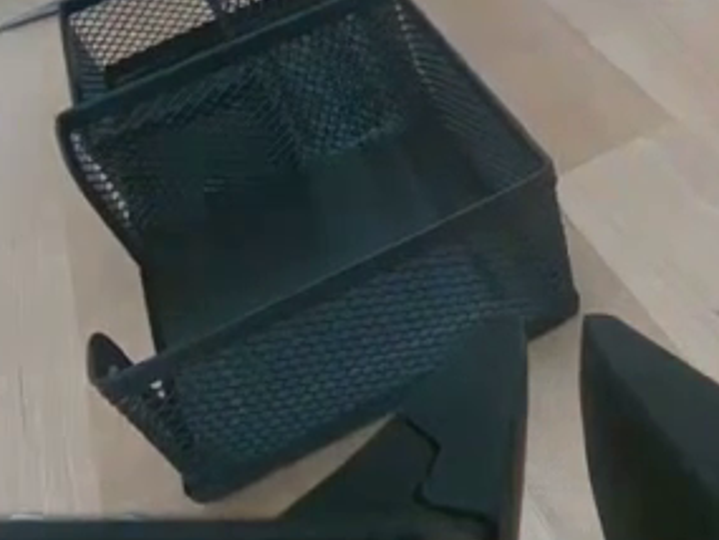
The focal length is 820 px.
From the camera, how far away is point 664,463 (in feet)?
0.24

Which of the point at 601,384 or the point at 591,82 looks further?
the point at 591,82

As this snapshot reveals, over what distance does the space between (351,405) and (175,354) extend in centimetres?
4.6

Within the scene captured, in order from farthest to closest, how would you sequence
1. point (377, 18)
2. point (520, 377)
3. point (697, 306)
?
point (377, 18) → point (697, 306) → point (520, 377)

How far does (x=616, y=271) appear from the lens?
0.698 ft

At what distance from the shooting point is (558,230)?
191 millimetres

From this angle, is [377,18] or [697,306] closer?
[697,306]

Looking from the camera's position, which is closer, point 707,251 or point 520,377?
point 520,377

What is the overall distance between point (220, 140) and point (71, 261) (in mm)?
68

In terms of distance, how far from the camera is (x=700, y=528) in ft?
0.22

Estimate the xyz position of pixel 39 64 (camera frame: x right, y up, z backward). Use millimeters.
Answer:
(-139, 91, -381)

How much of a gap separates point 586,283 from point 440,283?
4.6cm

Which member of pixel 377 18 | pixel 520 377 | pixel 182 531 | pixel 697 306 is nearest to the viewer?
pixel 182 531

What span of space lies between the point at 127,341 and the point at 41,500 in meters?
0.05

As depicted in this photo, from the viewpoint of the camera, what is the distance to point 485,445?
0.228ft

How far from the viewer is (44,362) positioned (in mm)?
257

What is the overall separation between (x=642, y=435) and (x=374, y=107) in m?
0.20

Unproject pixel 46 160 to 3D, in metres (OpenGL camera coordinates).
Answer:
(-0.116, 0.042, -0.328)

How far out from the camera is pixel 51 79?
0.37 metres

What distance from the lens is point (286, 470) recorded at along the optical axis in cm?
20.7

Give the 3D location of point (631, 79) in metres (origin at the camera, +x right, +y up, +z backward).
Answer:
(0.090, 0.063, -0.261)

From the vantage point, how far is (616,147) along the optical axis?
24.2 centimetres

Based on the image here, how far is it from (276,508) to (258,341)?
0.04 metres
